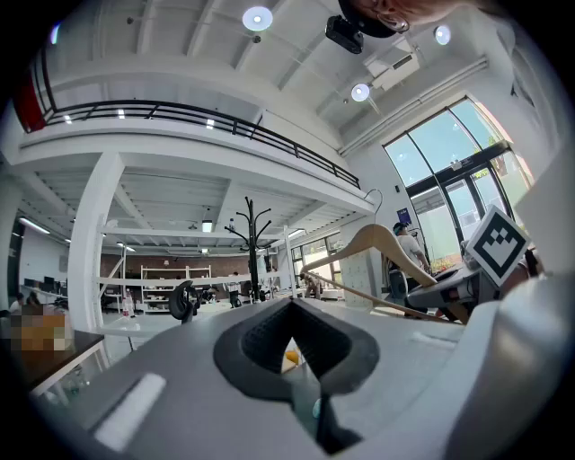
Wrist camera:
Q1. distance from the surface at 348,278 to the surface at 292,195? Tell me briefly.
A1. The surface at 292,195 lies at a distance from the surface at 348,278 of about 2.96 m.

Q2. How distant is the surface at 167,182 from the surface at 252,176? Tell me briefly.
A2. Measured in 3D, the distance from the surface at 252,176 to the surface at 167,182 is 1.44 m.

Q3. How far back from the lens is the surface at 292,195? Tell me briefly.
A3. The z-distance from the camera to the surface at 292,195 is 2.73 m.

